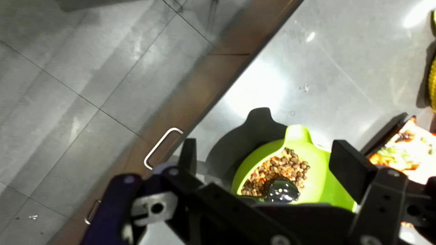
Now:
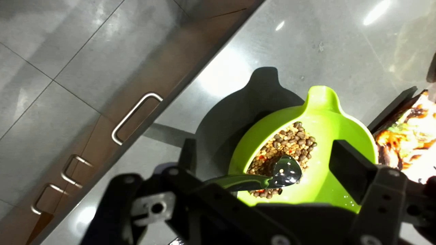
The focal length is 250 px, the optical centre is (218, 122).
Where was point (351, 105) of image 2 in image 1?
[341, 133]
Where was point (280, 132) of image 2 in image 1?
[275, 158]
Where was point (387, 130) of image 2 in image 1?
[376, 153]
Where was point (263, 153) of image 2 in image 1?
[262, 176]
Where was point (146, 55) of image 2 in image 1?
[176, 83]
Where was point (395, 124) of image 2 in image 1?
[384, 148]
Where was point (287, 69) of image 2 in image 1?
[278, 107]
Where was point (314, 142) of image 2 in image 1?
[307, 165]
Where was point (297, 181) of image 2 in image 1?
[295, 198]
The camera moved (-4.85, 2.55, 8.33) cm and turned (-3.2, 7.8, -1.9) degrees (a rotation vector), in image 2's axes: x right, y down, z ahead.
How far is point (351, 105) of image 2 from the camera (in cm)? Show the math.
In image 1: (341, 133)
Lens distortion: small
Corrected for the turn = (341, 133) rotated by (3.2, -7.8, 1.9) degrees = (301, 122)
Disparity in x = 301 - 351 = -50 px
Pixels from centre = 301 - 218 = 83 px
Depth = (focal length * move right - pixels from centre * move ahead) / disparity = (250 * (-4.85) - 83 * 8.33) / (-50) = (-1212.5 - 691.39) / (-50) = -1903.89 / (-50) = 38.1 cm
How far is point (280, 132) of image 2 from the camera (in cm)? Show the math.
In image 1: (275, 158)
Lens distortion: small
Corrected for the turn = (275, 158) rotated by (3.2, -7.8, 1.9) degrees = (239, 144)
Disparity in x = 239 - 280 = -41 px
Pixels from centre = 239 - 218 = 21 px
Depth = (focal length * move right - pixels from centre * move ahead) / disparity = (250 * (-4.85) - 21 * 8.33) / (-41) = (-1212.5 - 174.93) / (-41) = -1387.43 / (-41) = 33.8 cm
